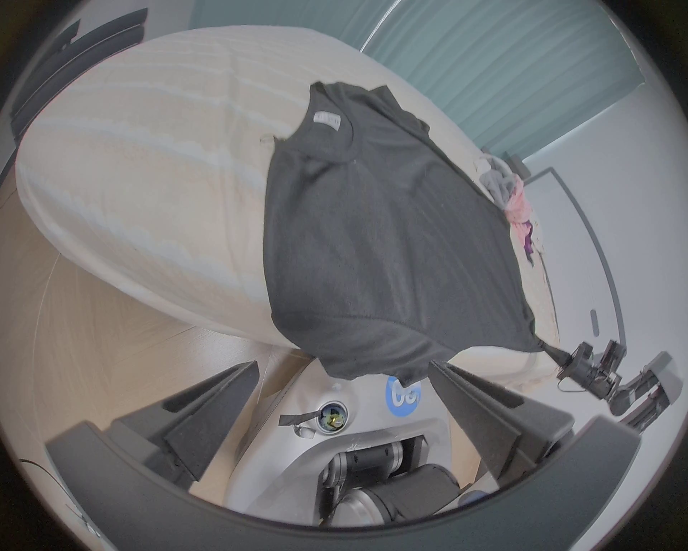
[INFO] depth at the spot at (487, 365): 26.0 centimeters
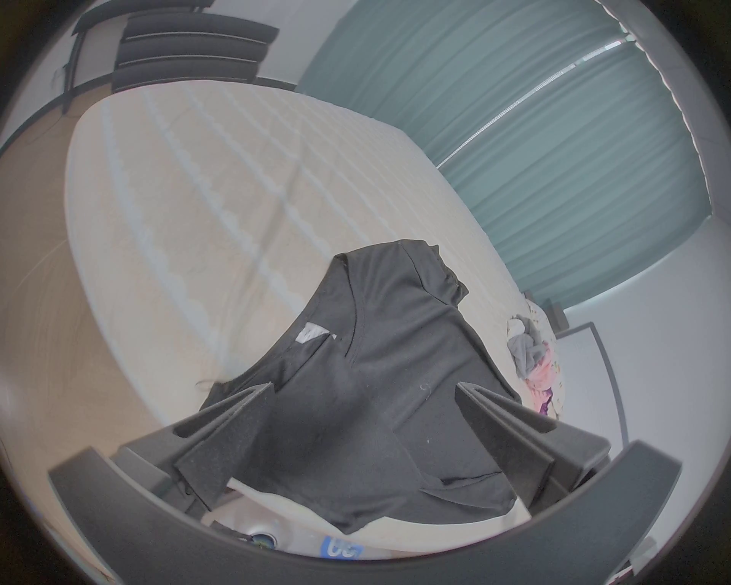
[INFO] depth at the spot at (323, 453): 13.2 centimeters
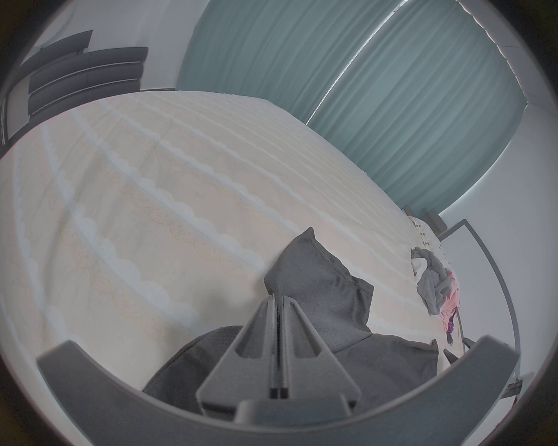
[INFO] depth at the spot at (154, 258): 10.3 centimeters
